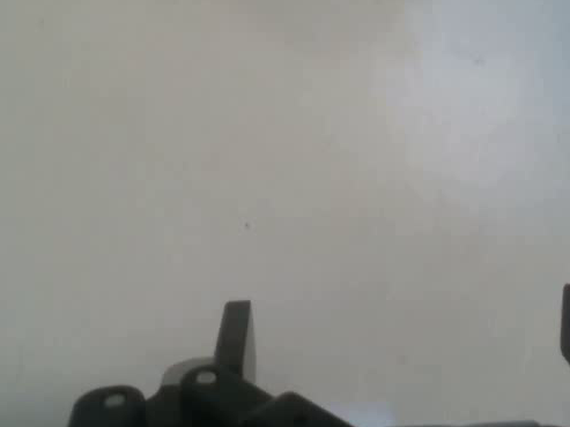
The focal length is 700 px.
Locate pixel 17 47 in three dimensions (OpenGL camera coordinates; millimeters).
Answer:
(-141, 88, -369)

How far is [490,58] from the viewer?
0.398 m

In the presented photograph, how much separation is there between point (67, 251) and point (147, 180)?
56mm

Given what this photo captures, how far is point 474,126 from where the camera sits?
1.299ft

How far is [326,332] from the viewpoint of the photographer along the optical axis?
384 millimetres

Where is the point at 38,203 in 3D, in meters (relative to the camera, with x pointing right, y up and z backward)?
(-0.130, 0.005, -0.369)

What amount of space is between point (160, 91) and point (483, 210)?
0.628 feet

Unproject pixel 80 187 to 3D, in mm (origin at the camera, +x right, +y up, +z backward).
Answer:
(-109, 14, -371)

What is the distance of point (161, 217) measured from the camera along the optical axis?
0.375 meters

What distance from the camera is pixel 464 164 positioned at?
1.295 feet

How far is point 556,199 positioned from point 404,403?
5.66 inches

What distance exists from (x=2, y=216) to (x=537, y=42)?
0.309 metres

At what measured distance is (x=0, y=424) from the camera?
36.4cm

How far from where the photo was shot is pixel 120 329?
371mm

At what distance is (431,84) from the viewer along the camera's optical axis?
394mm

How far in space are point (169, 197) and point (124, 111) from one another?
0.053 metres

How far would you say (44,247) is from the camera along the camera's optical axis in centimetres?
36.8

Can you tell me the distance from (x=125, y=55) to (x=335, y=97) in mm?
117
